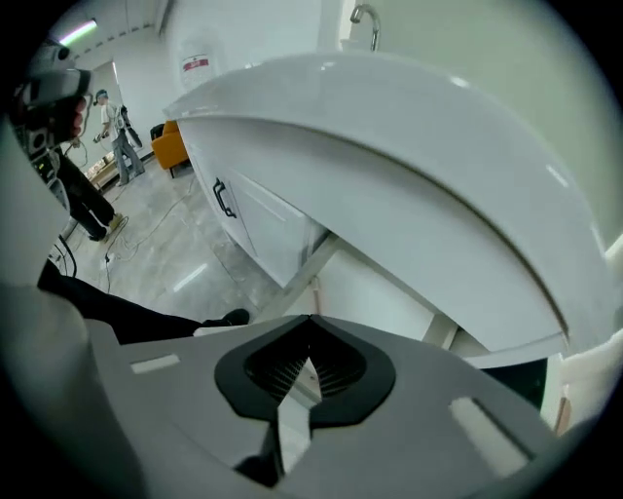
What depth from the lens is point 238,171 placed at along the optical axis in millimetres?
223

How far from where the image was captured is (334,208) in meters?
0.14

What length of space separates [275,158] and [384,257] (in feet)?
0.51

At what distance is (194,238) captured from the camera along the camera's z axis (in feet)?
2.87

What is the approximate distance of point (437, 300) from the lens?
0.11 m

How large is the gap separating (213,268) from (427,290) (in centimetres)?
95.7

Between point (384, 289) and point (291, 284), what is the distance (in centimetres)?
17.1

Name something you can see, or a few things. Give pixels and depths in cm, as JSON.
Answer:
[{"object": "black handle", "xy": [224, 200], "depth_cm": 39.2}]

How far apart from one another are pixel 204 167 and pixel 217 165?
0.16 meters

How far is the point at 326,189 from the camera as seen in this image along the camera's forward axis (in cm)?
13.1

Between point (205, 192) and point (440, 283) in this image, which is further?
point (205, 192)

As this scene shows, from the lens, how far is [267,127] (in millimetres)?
122

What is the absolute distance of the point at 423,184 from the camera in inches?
2.87

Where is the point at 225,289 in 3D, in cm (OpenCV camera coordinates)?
(-47.1, 24.4, 70.8)

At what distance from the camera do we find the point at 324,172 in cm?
11.9

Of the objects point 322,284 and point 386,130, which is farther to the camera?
point 322,284

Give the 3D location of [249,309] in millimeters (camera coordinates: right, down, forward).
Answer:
(-313, 321, 664)
